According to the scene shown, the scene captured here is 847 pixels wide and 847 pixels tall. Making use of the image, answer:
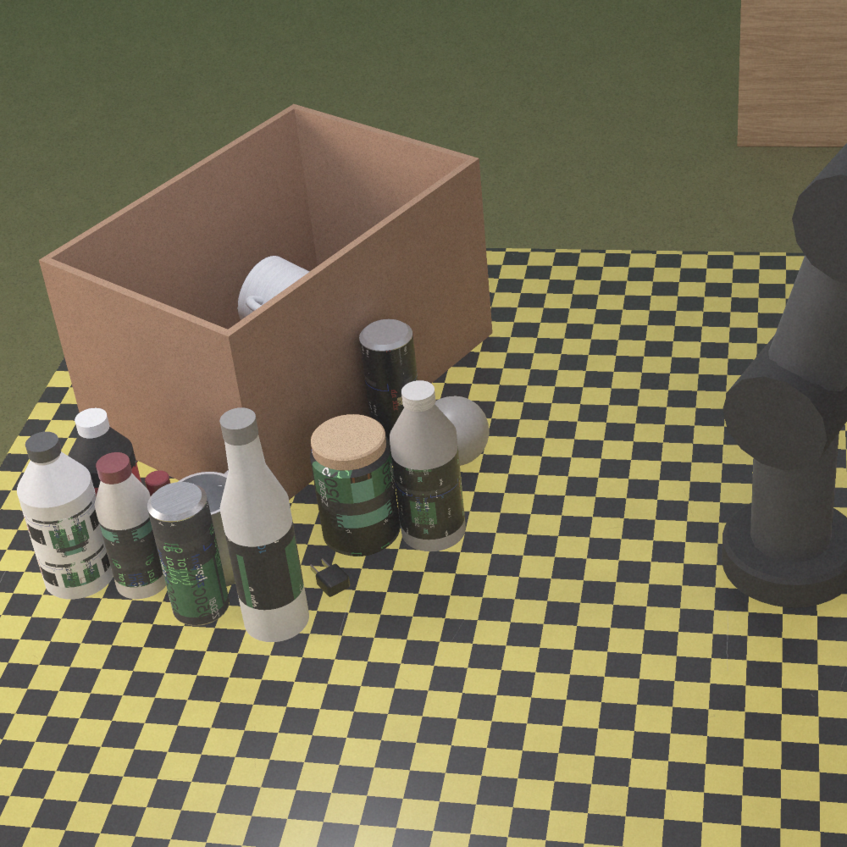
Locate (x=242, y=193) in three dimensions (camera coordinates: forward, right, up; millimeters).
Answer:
(1854, -199, 254)

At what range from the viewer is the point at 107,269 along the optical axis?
1728mm

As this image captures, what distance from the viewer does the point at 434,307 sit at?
5.813 feet

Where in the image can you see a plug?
(331, 578)

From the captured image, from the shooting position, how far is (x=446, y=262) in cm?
176.2

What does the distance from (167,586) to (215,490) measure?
0.364ft

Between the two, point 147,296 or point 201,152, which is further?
point 201,152

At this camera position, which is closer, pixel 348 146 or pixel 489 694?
pixel 489 694

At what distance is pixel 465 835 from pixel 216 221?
79.0cm

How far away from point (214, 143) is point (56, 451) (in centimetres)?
227.7

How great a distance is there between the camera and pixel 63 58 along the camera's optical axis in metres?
4.131

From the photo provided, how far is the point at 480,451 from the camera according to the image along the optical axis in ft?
5.487

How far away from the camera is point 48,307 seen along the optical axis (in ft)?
10.552

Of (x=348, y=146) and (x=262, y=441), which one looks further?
(x=348, y=146)

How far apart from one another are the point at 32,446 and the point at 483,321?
55.7 centimetres

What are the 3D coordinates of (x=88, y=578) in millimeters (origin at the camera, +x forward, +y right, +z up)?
(1578, -314, -146)

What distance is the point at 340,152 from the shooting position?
6.125 feet

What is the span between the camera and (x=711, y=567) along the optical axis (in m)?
1.545
